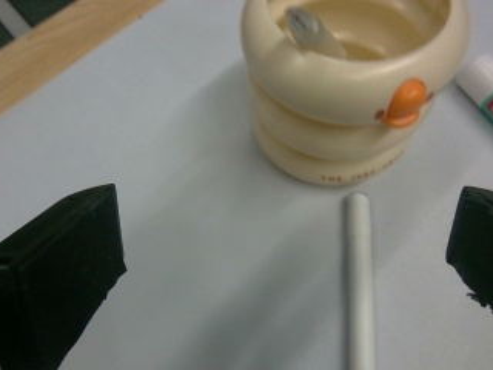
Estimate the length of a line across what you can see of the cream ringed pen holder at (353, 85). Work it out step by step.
True size ≈ 8.5 cm
Edges: (251, 92), (436, 92)
Apparent size = 436 - 251 = 185 px
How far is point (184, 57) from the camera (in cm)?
27.0
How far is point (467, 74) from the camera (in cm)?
22.4
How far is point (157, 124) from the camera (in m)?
0.245
